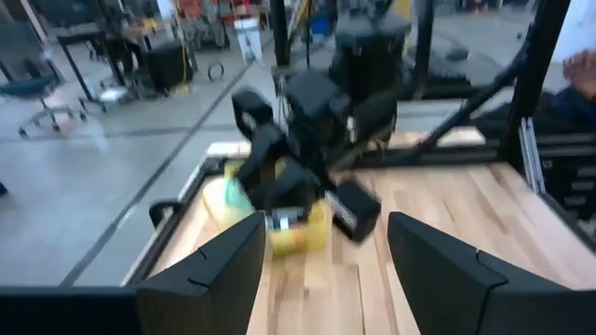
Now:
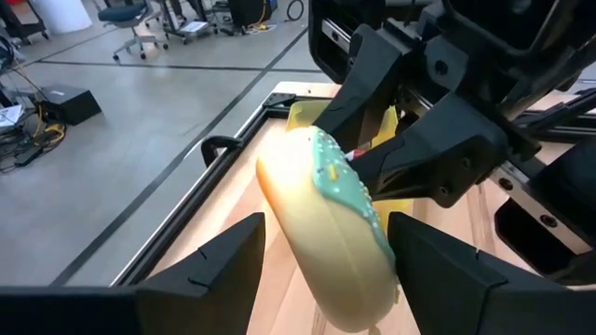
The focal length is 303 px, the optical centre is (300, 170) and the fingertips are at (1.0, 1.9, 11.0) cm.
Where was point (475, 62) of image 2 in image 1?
[305, 144]
